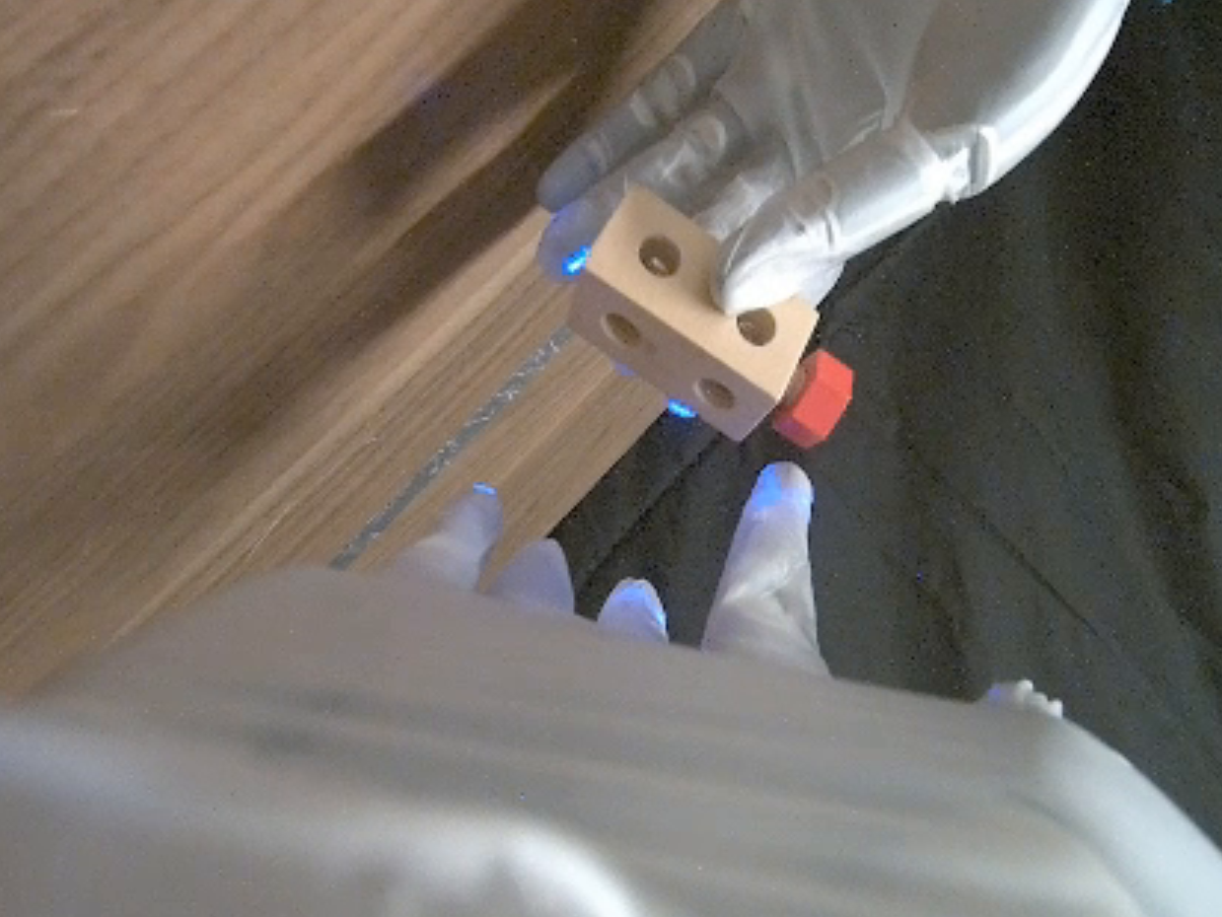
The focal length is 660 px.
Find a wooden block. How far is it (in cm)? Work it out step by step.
Pixel: (717, 359)
Opposite edges: (593, 249), (788, 383)
Size in pixels = √((788 - 593)² + (383 - 249)²) = 237 px
Actual size ≈ 6.5 cm
Depth = focal length · actual size / size in pixels = 660 · 6.5 / 237 = 18.1 cm
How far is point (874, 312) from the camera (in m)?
0.68
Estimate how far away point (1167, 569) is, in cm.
63.9
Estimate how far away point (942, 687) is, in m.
0.60
